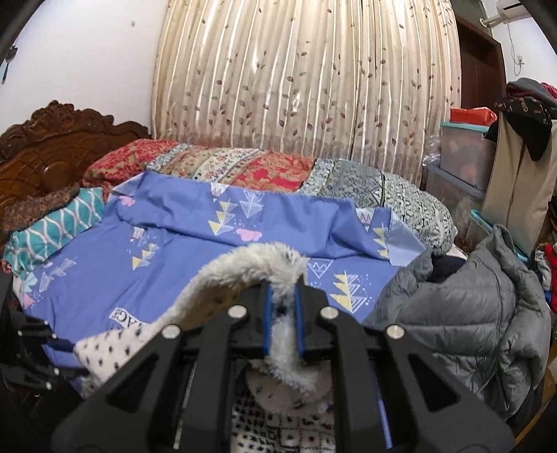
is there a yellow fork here no
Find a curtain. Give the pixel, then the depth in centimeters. (295, 77), 112.8 cm
